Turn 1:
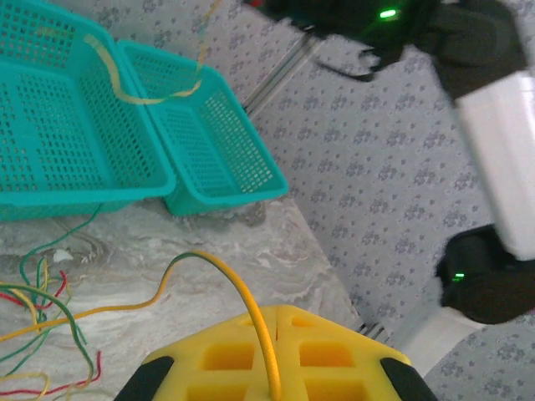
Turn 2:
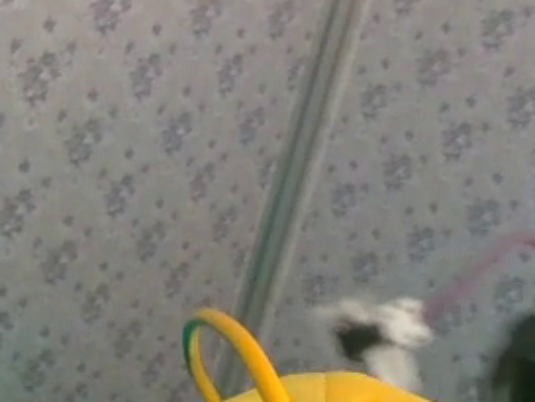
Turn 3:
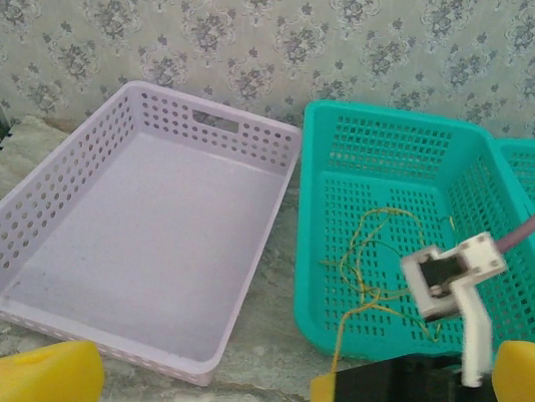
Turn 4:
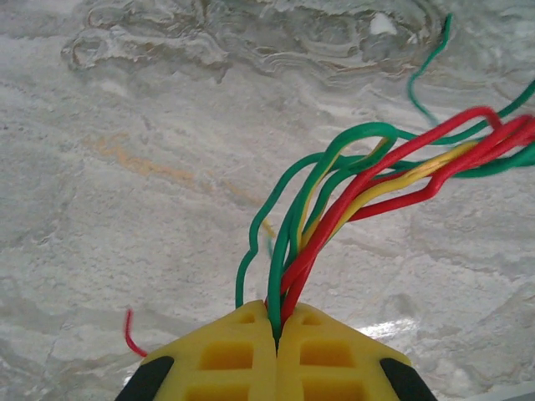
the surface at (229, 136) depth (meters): 0.223
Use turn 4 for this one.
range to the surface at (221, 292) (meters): 0.217
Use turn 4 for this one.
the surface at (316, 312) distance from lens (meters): 0.085
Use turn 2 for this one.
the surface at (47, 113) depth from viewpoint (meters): 0.681
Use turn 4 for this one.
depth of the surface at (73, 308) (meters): 0.200
